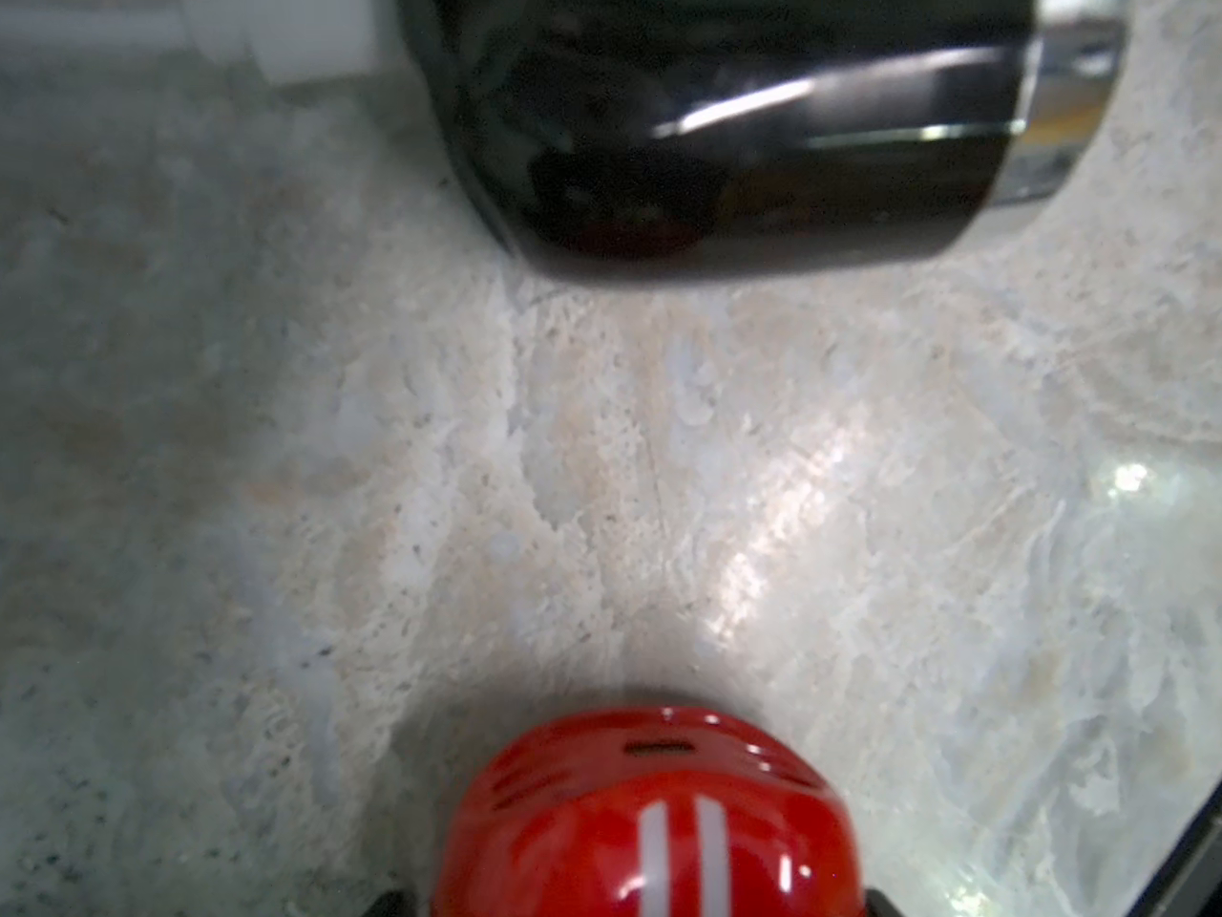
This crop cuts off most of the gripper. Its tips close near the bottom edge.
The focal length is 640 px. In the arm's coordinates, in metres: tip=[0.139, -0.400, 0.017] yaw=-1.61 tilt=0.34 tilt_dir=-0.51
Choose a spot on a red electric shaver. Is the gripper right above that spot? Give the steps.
Red electric shaver: at (647, 857)
Spot straight below the gripper: (630, 911)
Error right in the image ~ -0.002 m
Error up in the image ~ 0.024 m
Image right, in the arm's axes = (cos(yaw), sin(yaw)) = (cos(-1.61), sin(-1.61)) = (-0.039, -0.999)
Image up, in the arm's axes = (-sin(yaw), cos(yaw)) = (0.999, -0.039)
Move = error right * image right + error up * image up = -0.002 * (-0.039, -0.999) + 0.024 * (0.999, -0.039) = (0.024, 0.001) m
New position = tip + move = (0.139, -0.400) + (0.024, 0.001) = (0.163, -0.399) m
Distance to move = sqrt(0.024**2 + 0.001**2) = 0.024 m
Lined up (within 0.02 m)? 0.024 >= 0.02, so no
